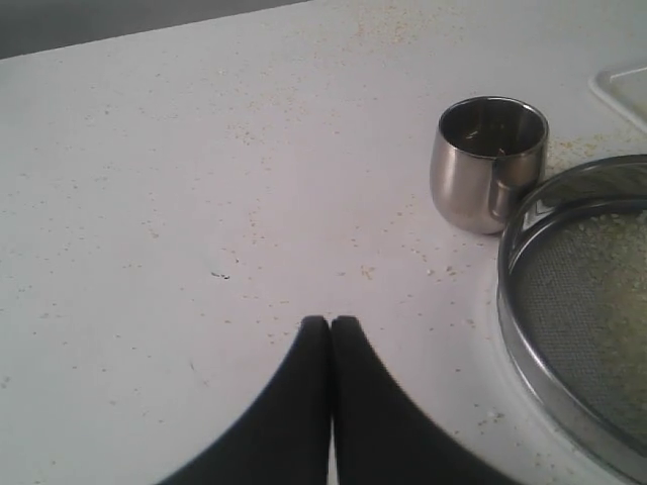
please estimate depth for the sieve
12.4 inches
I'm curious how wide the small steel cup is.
2.7 inches
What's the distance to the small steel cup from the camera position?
12.0 inches
